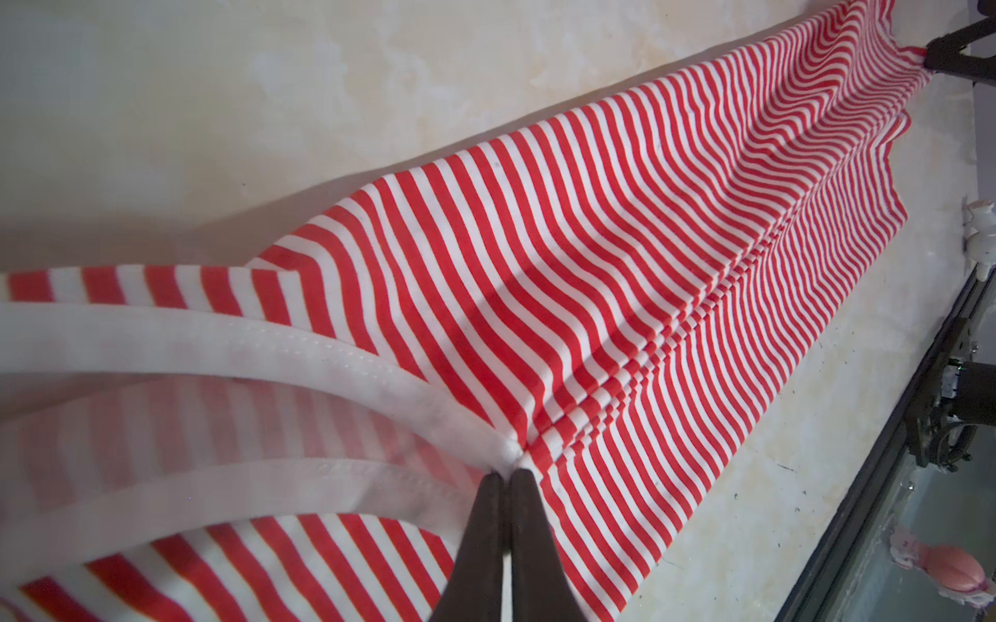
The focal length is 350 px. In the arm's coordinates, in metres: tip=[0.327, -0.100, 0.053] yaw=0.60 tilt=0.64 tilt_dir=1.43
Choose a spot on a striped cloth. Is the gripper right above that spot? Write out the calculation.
Striped cloth: at (603, 275)
Where the gripper would land: (453, 447)
Gap right in the picture ≈ 0.066 m
Gap up in the picture ≈ 0.061 m
Picture right, in the arm's axes = (cos(yaw), sin(yaw)) = (cos(0.60), sin(0.60)) = (0.825, 0.565)
Picture up, in the arm's axes = (-sin(yaw), cos(yaw)) = (-0.565, 0.825)
Move = gap right * picture right + gap up * picture up = 0.066 * (0.825, 0.565) + 0.061 * (-0.565, 0.825) = (0.020, 0.088) m
Goal = tip + move = (0.327, -0.100) + (0.020, 0.088) = (0.347, -0.012) m
Distance to move = sqrt(0.020^2 + 0.088^2) = 0.090 m
Lined up (within 0.02 m)? 0.090 >= 0.02, so no
